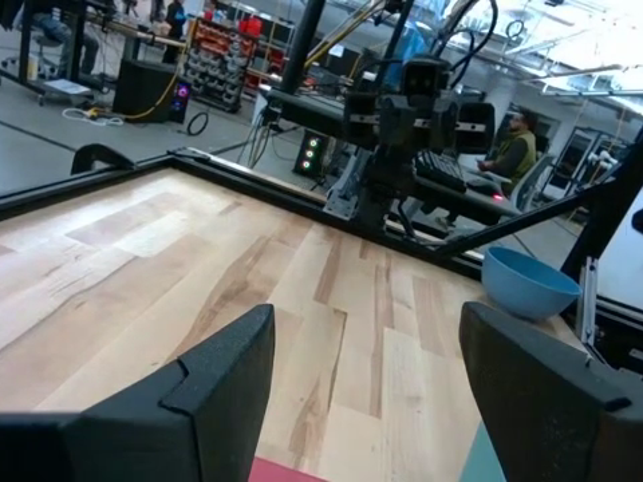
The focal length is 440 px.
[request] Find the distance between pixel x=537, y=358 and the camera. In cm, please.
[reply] 7.4 centimeters.
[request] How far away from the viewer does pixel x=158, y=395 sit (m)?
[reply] 0.063 meters.
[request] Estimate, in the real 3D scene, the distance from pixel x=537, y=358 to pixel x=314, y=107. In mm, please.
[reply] 1207 millimeters.
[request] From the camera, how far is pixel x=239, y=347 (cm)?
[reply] 8.0 centimeters.
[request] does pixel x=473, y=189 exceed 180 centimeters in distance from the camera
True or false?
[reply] False.
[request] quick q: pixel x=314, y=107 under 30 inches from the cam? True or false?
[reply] False.
